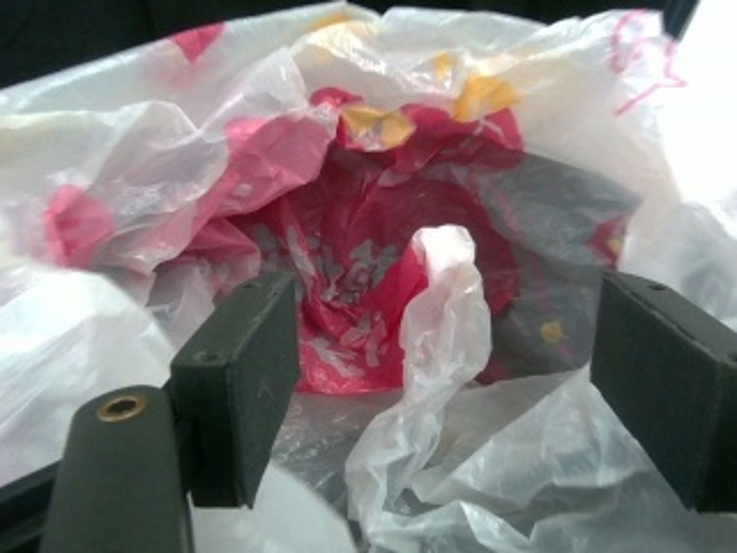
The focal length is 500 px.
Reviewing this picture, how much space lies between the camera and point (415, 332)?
200 millimetres

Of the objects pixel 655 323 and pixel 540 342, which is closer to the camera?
pixel 655 323

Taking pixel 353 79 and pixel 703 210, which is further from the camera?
pixel 353 79

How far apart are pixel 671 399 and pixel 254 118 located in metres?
0.152

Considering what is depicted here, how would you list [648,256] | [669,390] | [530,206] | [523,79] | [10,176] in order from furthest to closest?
[530,206]
[523,79]
[648,256]
[10,176]
[669,390]

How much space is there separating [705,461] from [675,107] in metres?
0.149

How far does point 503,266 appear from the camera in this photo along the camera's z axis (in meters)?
0.280

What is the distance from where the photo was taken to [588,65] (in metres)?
0.190

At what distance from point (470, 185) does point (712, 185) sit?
12.3 cm

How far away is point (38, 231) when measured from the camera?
0.420 feet

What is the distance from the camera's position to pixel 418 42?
219 mm

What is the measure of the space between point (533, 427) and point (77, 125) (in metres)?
0.176

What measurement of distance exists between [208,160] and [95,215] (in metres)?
0.038

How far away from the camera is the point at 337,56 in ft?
0.668

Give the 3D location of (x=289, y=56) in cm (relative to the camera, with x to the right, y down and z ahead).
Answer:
(-3.0, -8.4, 19.4)

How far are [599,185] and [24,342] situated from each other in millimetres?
226

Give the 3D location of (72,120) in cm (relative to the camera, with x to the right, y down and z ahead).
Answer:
(-7.7, -4.1, 13.6)

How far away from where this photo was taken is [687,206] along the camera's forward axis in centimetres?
16.2

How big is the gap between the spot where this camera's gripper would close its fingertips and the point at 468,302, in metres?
0.085

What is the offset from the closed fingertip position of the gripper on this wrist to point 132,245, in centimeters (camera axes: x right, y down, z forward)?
(-8.8, -1.6, 4.5)

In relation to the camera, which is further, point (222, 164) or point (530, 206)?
point (530, 206)

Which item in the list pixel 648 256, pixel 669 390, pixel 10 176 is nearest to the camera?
pixel 669 390

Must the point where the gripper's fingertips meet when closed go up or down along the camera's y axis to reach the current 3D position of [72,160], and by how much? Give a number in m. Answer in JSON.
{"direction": "up", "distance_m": 0.038}

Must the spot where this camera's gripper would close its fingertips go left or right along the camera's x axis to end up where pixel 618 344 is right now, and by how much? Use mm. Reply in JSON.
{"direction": "right", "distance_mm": 31}

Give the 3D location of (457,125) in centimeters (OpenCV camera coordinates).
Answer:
(4.3, -7.2, 23.6)

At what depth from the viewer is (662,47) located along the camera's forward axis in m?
0.181

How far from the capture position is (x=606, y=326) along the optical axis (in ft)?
0.316
